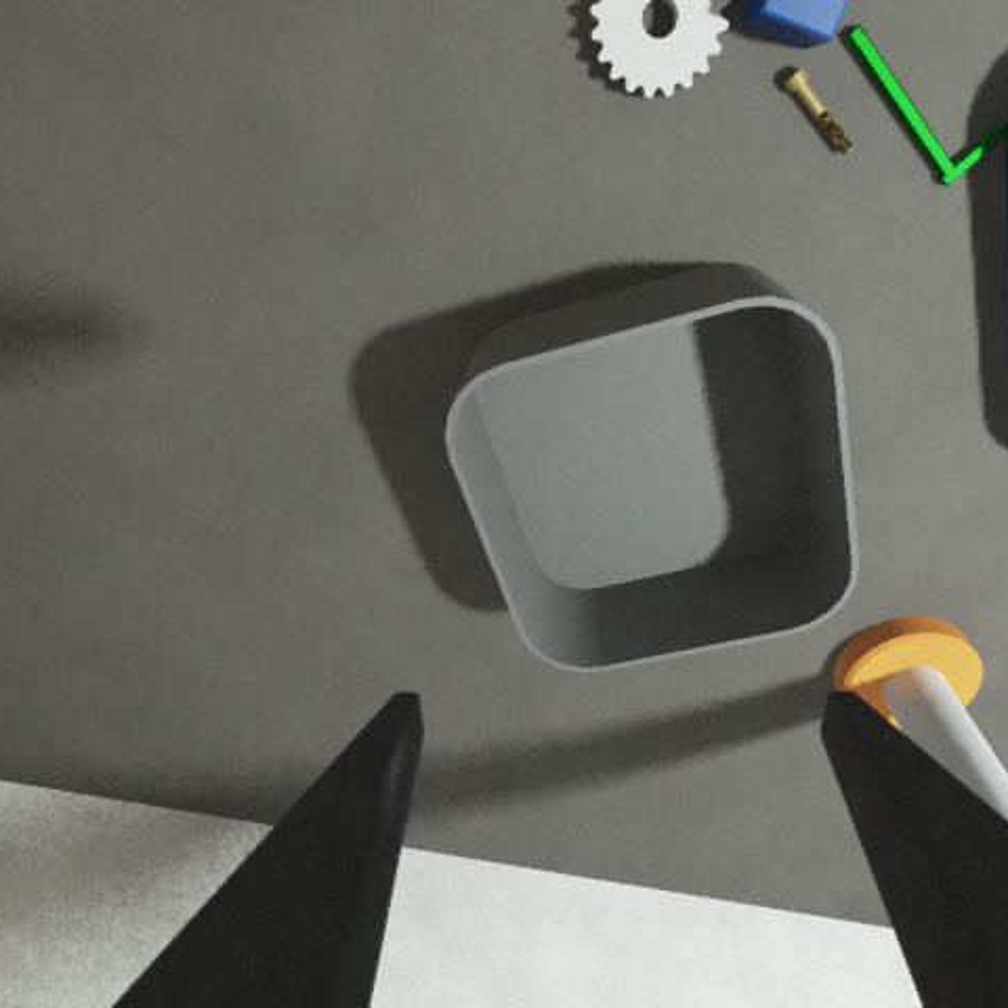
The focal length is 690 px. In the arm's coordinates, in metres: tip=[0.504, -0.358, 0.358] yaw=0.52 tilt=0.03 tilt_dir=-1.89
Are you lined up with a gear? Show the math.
Gear: pixel (658, 55)
Going straight down, the gripper lands at: (591, 310)
Gap right in the image ≈ 0.026 m
Gap up in the image ≈ 0.110 m
Image right, in the arm's axes = (cos(yaw), sin(yaw)) = (cos(0.52), sin(0.52)) = (0.868, 0.497)
Image up, in the arm's axes = (-sin(yaw), cos(yaw)) = (-0.497, 0.868)
Move = gap right × image right + gap up × image up = 0.026 × (0.868, 0.497) + 0.110 × (-0.497, 0.868) = (-0.032, 0.108) m
New position = tip + move = (0.504, -0.358) + (-0.032, 0.108) = (0.472, -0.250) m
Distance to move = √((-0.032)² + 0.108²) = 0.113 m
Lined up (within 0.02 m)? 0.113 ≥ 0.02, so no
